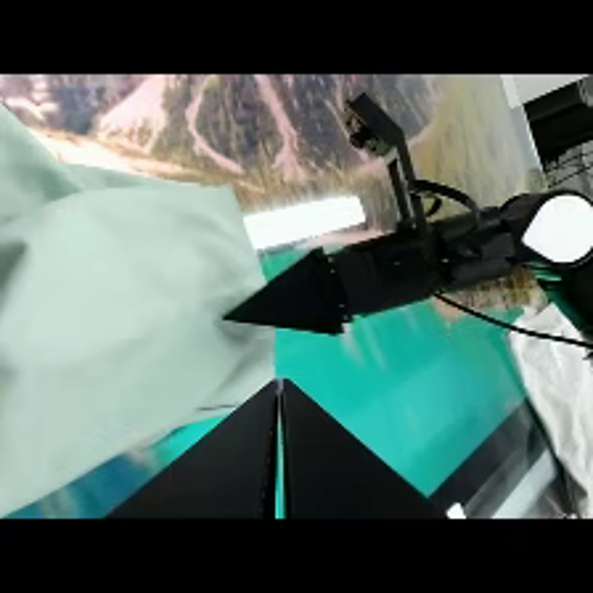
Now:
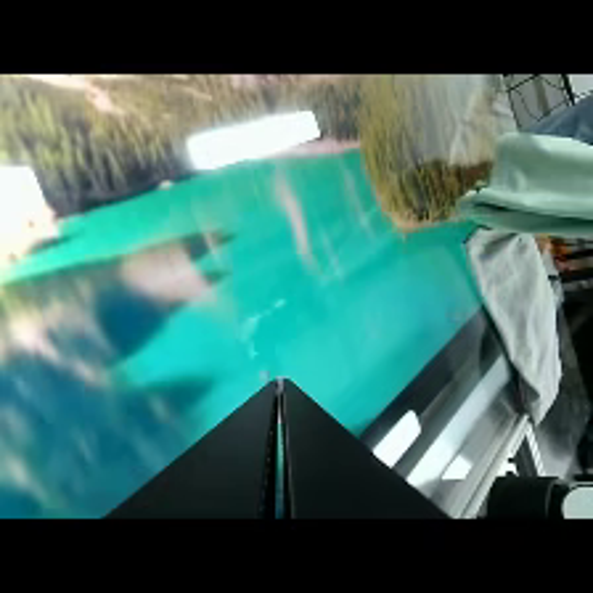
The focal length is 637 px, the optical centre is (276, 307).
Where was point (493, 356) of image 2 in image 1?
[539, 450]
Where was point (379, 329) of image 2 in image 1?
[421, 417]
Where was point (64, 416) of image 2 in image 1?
[112, 488]
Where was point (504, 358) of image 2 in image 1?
[549, 453]
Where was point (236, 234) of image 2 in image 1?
hidden
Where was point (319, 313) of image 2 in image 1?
[360, 398]
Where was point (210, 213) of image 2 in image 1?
hidden
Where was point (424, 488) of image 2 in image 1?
hidden
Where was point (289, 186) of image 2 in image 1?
hidden
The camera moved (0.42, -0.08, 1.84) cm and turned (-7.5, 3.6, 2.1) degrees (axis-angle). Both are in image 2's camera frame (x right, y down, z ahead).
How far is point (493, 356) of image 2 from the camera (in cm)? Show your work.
Same point in image 1: (539, 450)
Lens distortion: small
Without the rotation = (539, 450) rotated by (7.5, -3.6, -2.1) degrees = (492, 354)
Parallax in y = 354 - 356 = -2 px, too small to triangulate
Estimated depth ≈ 93.0 cm
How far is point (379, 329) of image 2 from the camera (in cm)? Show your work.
Same point in image 1: (421, 417)
Lens distortion: small
Without the rotation = (421, 417) rotated by (7.5, -3.6, -2.1) degrees = (380, 327)
Parallax in y = 327 - 329 = -2 px, too small to triangulate
Estimated depth ≈ 71.6 cm
